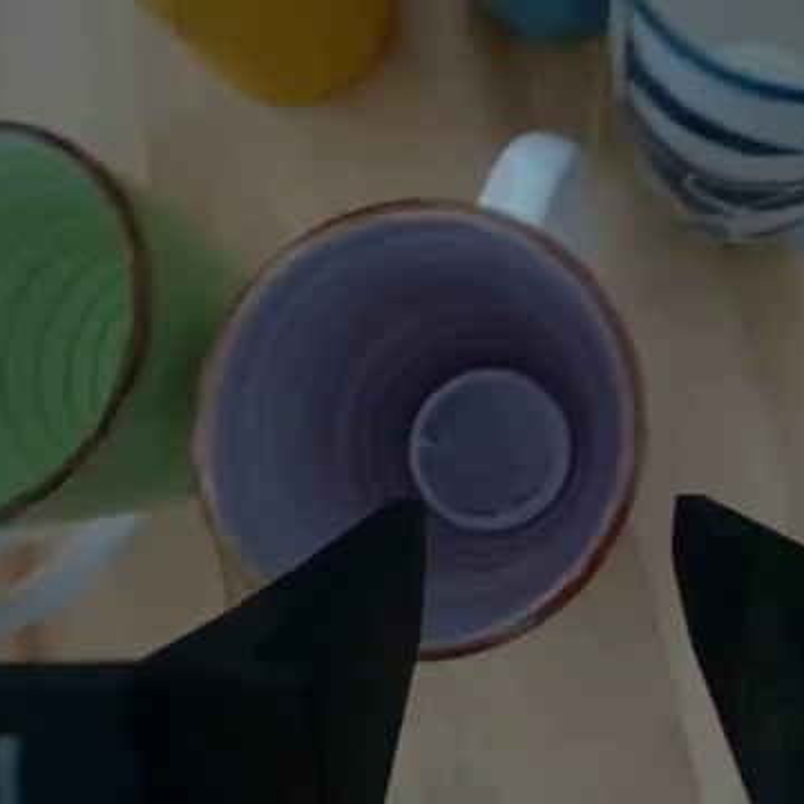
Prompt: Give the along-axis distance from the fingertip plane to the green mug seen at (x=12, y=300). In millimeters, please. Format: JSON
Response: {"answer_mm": 88}

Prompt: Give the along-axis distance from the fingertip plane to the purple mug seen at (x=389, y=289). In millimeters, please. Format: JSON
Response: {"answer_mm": 61}

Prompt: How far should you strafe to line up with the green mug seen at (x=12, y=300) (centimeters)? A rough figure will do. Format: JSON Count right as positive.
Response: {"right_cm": -14}

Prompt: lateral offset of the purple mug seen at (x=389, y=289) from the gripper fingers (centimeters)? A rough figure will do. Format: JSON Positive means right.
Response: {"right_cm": -3}

